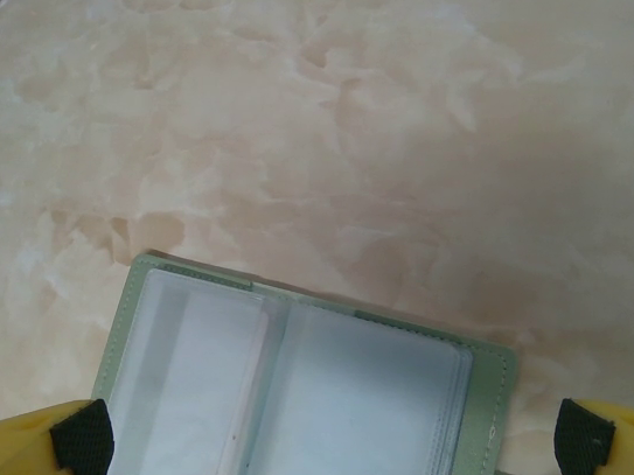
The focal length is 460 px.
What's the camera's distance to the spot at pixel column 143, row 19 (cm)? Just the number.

23.5

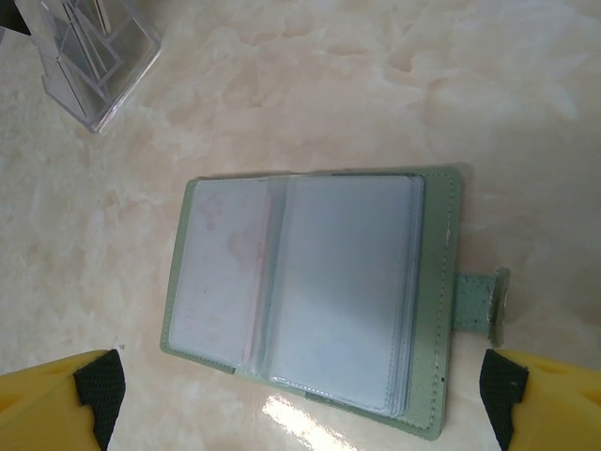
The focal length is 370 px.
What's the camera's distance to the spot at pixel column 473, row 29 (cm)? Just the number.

15.8

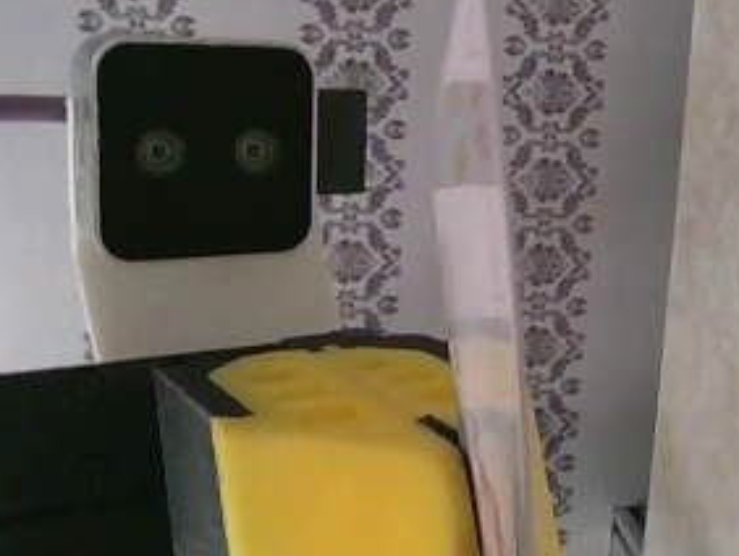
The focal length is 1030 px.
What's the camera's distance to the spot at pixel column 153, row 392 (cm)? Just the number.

19.4

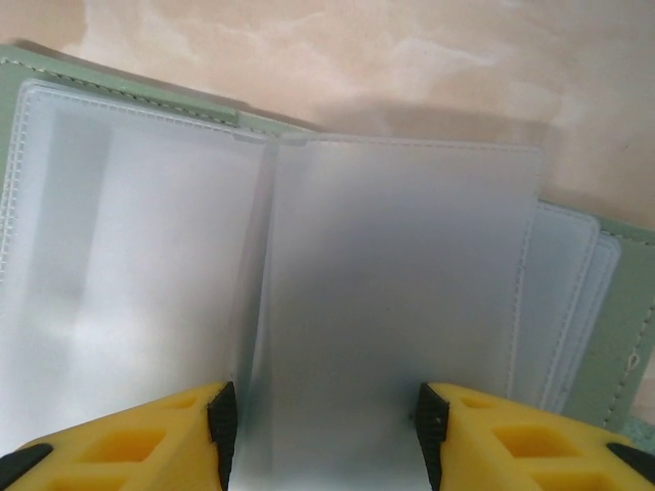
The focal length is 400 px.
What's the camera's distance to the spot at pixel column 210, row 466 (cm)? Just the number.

7.5

